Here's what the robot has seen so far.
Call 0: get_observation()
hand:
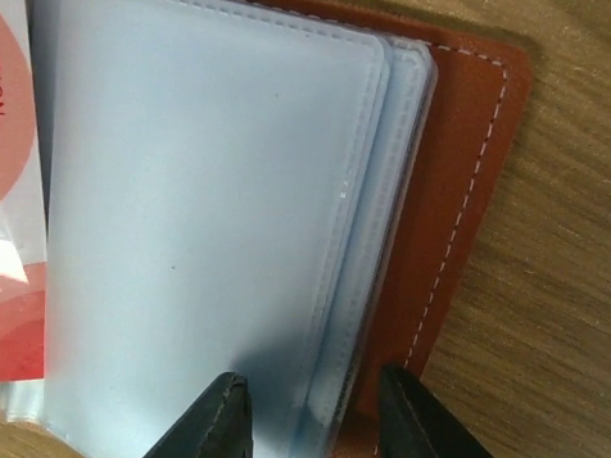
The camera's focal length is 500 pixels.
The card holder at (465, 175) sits 8.3 cm from the camera.
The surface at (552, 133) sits 8.0 cm from the camera.
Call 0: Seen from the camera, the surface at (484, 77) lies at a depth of 7.9 cm.
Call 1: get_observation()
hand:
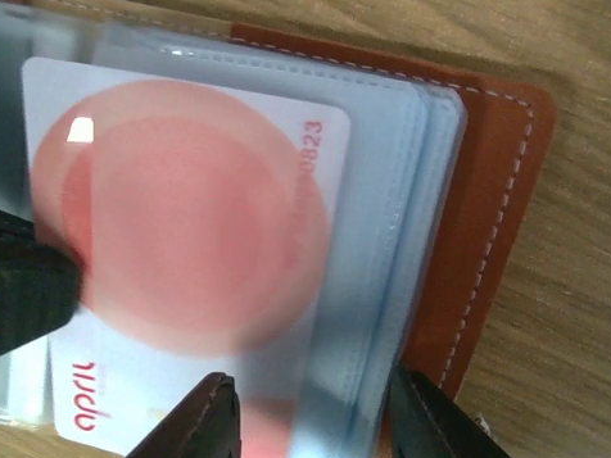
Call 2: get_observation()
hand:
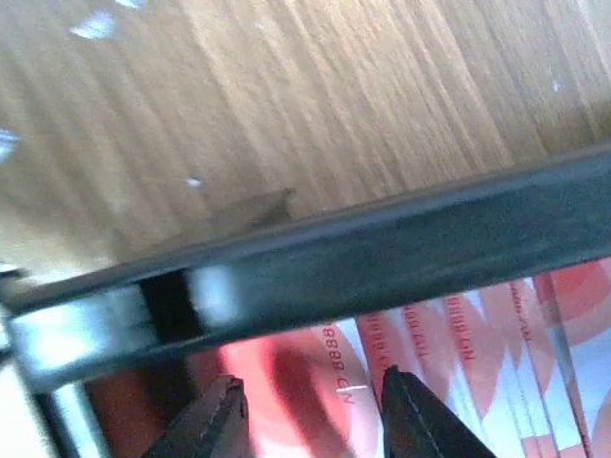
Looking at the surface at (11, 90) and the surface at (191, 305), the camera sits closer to the surface at (191, 305).
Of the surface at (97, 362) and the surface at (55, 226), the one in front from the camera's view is the surface at (97, 362).
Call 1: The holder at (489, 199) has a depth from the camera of 8.7 cm.
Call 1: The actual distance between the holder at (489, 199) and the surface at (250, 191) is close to 4.1 cm.
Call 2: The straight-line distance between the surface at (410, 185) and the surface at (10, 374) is 11.8 cm.
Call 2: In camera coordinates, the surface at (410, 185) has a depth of 12.2 cm.
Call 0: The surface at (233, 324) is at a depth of 9.1 cm.
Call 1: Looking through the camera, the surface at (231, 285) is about 9.1 cm away.
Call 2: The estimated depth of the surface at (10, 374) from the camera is 13.7 cm.
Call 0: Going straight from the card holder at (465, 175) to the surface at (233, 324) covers 4.8 cm.
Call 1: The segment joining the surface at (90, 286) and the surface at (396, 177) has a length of 6.1 cm.
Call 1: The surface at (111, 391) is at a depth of 10.4 cm.
